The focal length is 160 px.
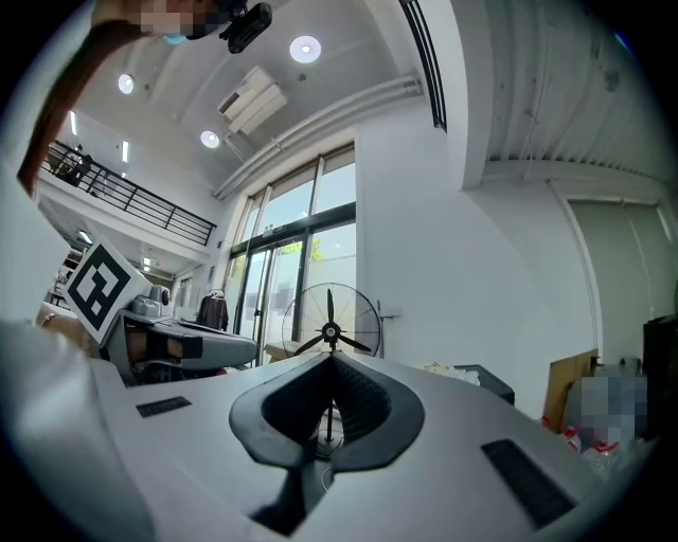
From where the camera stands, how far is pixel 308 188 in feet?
9.283

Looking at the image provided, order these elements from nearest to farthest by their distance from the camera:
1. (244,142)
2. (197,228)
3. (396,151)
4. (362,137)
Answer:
(396,151) → (362,137) → (244,142) → (197,228)

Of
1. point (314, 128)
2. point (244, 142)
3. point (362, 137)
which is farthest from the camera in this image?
point (244, 142)

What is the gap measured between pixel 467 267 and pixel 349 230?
1.482 meters

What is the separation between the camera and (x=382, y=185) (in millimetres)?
1672

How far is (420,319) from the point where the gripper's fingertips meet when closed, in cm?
129.5

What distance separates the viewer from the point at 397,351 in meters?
1.170

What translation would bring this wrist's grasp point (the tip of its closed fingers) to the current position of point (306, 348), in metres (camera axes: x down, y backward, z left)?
(0.511, -1.013, 0.209)

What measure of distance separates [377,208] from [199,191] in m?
4.845

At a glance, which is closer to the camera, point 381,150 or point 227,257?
point 381,150

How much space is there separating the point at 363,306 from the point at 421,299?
0.474 metres

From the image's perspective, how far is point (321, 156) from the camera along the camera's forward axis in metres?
2.901

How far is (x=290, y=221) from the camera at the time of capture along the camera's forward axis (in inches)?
108.43

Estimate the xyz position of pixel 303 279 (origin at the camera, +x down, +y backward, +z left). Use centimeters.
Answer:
(9.4, -217.9, 44.4)

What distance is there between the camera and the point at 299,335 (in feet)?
6.448

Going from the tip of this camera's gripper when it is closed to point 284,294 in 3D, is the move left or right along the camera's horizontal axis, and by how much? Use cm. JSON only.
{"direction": "left", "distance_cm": 76.0}

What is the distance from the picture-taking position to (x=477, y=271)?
1.036 metres

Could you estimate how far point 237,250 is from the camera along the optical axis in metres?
3.371

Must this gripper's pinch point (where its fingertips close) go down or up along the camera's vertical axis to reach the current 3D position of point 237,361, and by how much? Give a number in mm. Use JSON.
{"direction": "down", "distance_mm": 29}

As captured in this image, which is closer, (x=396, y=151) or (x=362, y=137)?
(x=396, y=151)

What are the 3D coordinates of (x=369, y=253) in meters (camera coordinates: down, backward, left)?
(-0.192, -1.537, -0.327)

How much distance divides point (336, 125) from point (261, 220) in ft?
8.360

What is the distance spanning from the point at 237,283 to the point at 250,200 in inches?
97.46

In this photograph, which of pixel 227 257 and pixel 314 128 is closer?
pixel 314 128

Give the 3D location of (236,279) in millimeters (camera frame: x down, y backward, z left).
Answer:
(146, -3127, 2125)

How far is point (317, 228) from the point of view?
2382mm

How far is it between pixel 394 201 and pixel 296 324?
1.895 meters
